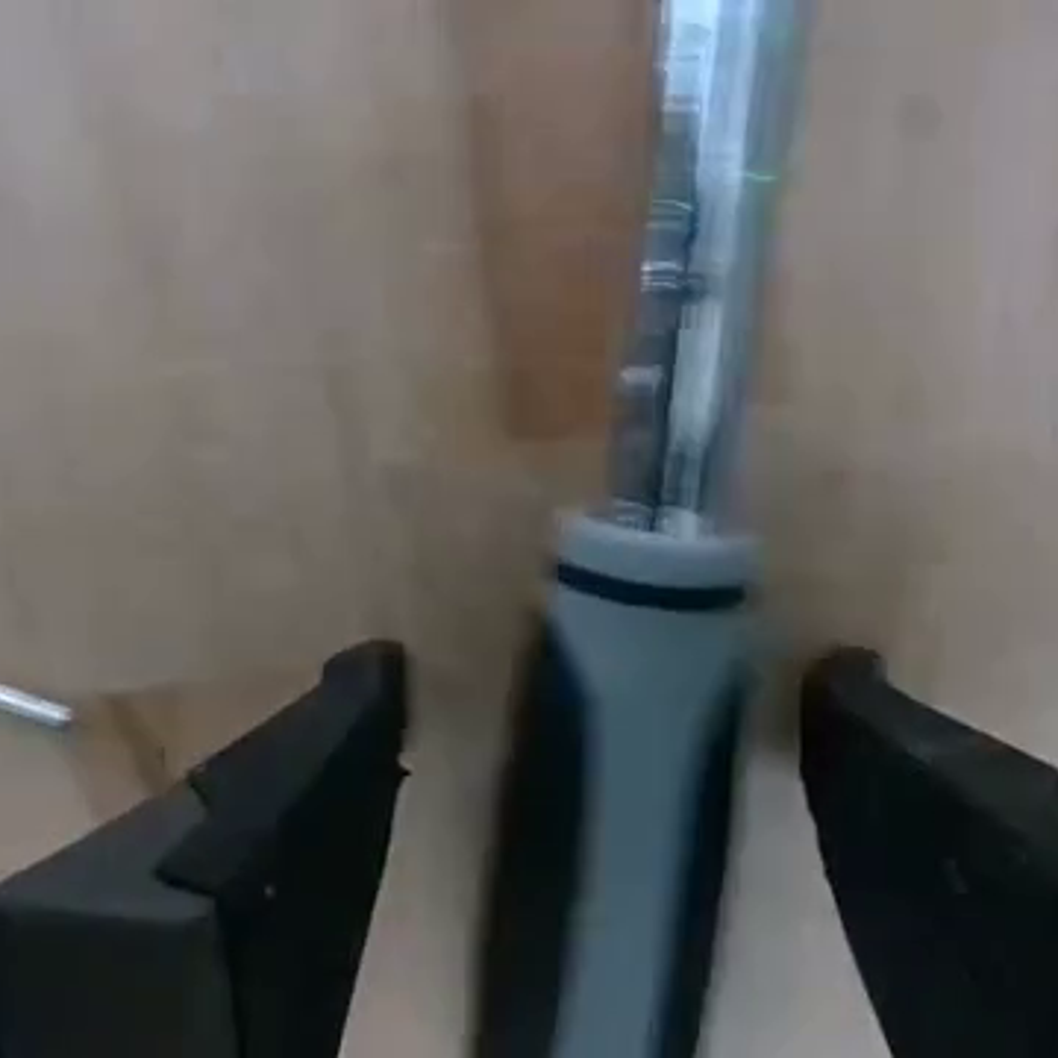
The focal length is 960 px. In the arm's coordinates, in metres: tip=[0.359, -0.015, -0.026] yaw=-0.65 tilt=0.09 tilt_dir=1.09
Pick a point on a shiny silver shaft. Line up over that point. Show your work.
Shiny silver shaft: at (703, 265)
Spot straight below the gripper: (605, 702)
Offset right in the picture ≈ 0.006 m
Offset up in the picture ≈ 0.048 m
Picture right, in the arm's axes = (cos(yaw), sin(yaw)) = (cos(-0.65), sin(-0.65)) = (0.796, -0.605)
Picture up, in the arm's axes = (-sin(yaw), cos(yaw)) = (0.605, 0.796)
Move = offset right × picture right + offset up × picture up = 0.006 × (0.796, -0.605) + 0.048 × (0.605, 0.796) = (0.034, 0.035) m
Target = tip + move = (0.359, -0.015) + (0.034, 0.035) = (0.393, 0.020) m
Distance to move = √(0.034² + 0.035²) = 0.049 m
Already lined up (within 0.02 m)? 0.049 ≥ 0.02, so no
